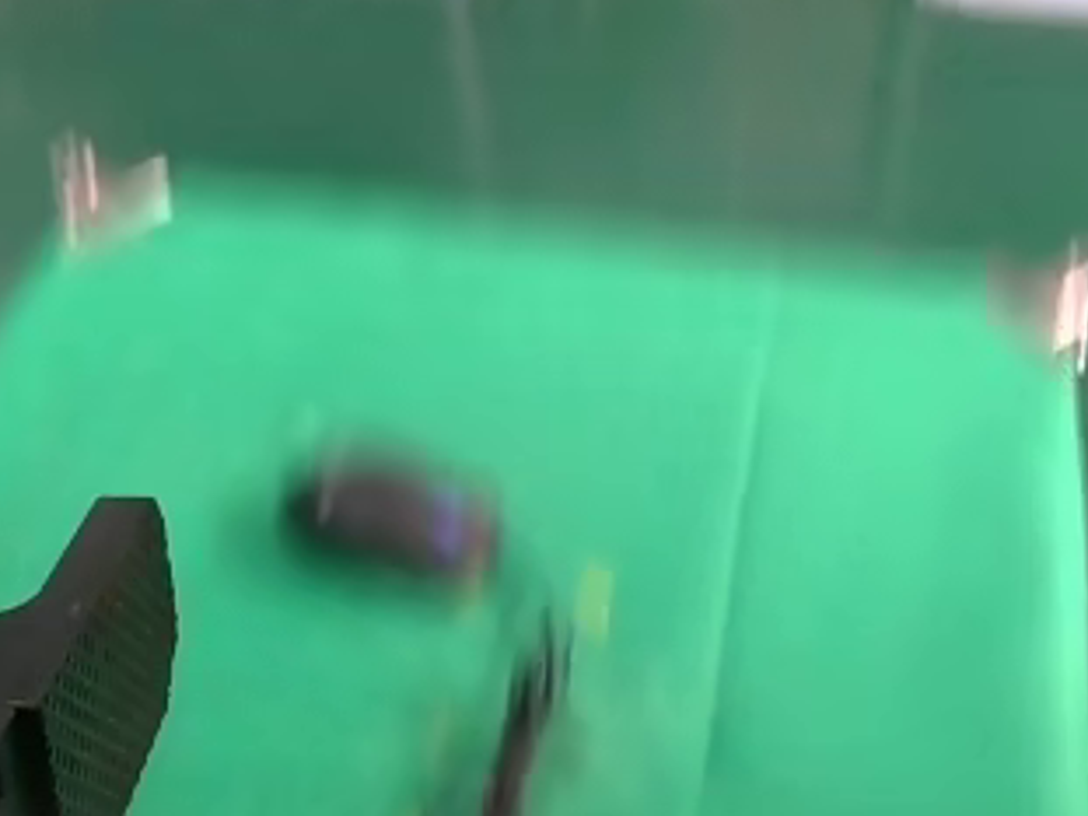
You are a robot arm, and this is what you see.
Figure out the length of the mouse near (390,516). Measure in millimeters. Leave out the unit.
92
